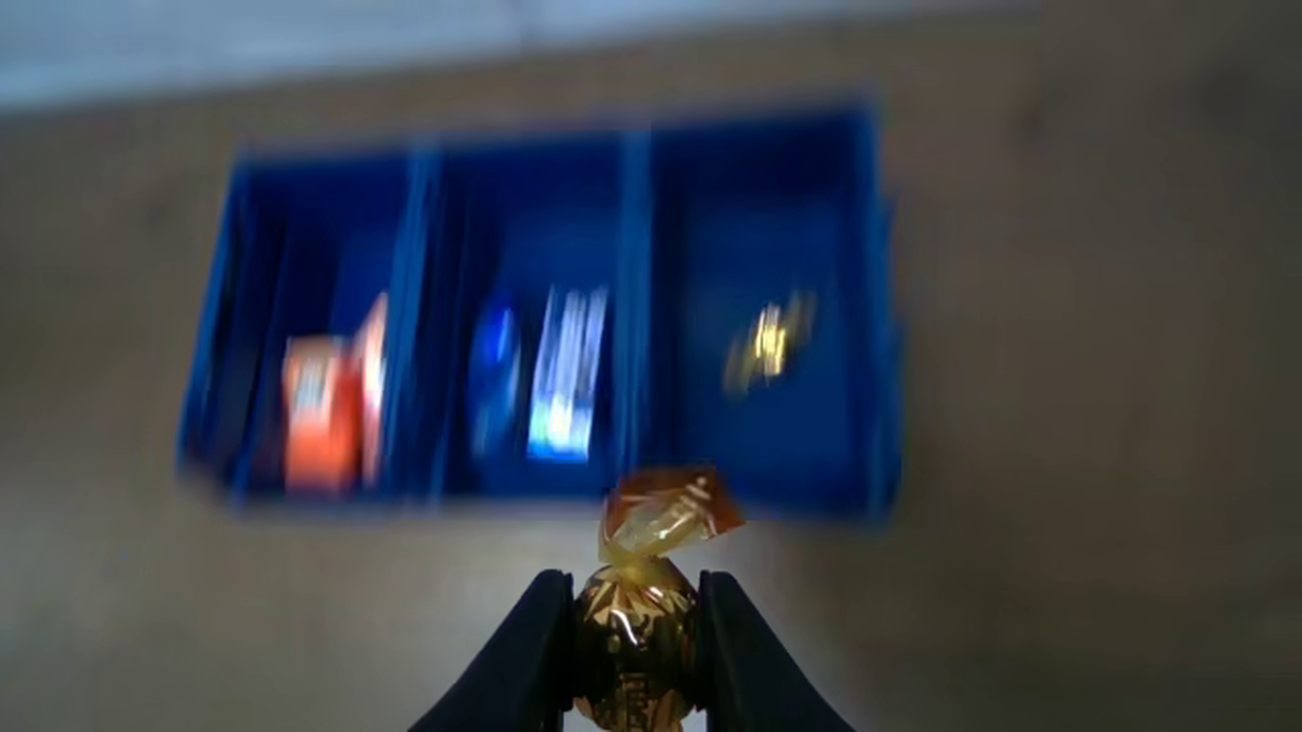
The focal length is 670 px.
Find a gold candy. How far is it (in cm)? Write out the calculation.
Pixel: (765, 346)
Opposite edges: (729, 390), (812, 295)
Size in the image = √((812 − 729)² + (390 − 295)²) = 126 px
Physical size ≈ 6.3 cm
Distance from the camera = focal length × physical size ÷ size in the image = 670 × 6.3 ÷ 126 = 33.5 cm
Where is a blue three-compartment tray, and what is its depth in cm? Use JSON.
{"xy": [875, 306], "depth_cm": 24.6}
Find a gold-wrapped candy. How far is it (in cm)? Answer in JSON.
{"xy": [645, 580], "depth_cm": 9.0}
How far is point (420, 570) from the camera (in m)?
0.33
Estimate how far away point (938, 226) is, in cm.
33.7
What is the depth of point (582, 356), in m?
0.31
